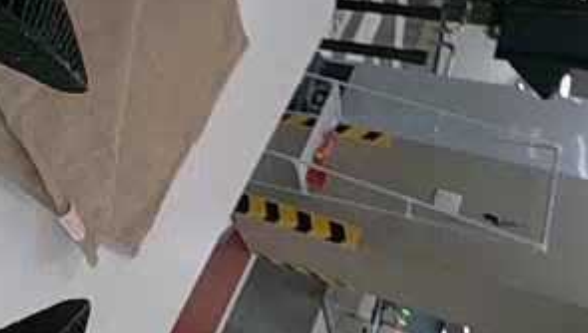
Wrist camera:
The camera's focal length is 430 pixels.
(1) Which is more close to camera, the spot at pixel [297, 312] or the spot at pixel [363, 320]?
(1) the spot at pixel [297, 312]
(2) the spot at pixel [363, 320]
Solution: (1) the spot at pixel [297, 312]
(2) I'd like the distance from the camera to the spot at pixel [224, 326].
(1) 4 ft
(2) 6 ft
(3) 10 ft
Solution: (3) 10 ft
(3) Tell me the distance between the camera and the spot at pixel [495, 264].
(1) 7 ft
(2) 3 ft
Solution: (1) 7 ft
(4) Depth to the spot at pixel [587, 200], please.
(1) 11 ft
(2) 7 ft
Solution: (2) 7 ft
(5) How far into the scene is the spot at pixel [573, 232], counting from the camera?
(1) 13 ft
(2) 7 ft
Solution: (2) 7 ft
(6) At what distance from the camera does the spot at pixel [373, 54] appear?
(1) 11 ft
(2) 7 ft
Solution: (2) 7 ft
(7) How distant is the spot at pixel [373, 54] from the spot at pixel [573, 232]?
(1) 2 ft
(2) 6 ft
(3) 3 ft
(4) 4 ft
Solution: (4) 4 ft
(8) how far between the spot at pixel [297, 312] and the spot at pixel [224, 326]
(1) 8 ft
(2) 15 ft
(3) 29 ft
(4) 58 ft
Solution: (1) 8 ft
